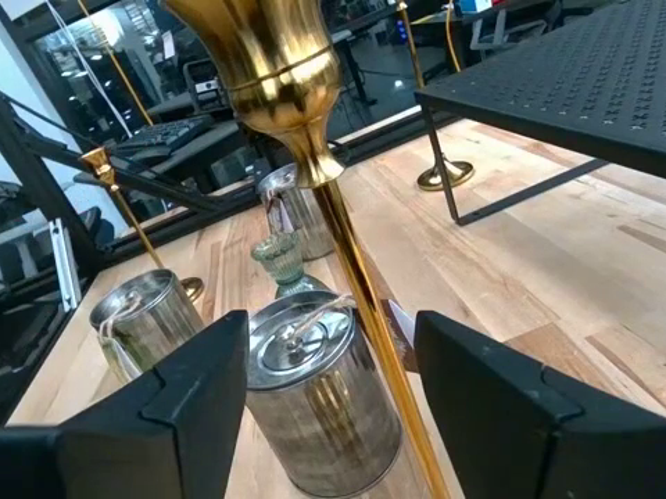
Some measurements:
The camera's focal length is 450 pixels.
Question: What's the depth of the spot at pixel column 416, row 390 in this frame in centimetres?
Answer: The depth is 29.9cm.

Question: How far does the spot at pixel column 65, row 372 lie from the point of view of this shot in centimetres?
Answer: About 47.7cm.

Question: Say which is more distant from the camera: the spot at pixel column 644, row 168 or the spot at pixel column 391, row 45.
Answer: The spot at pixel column 391, row 45 is further away.

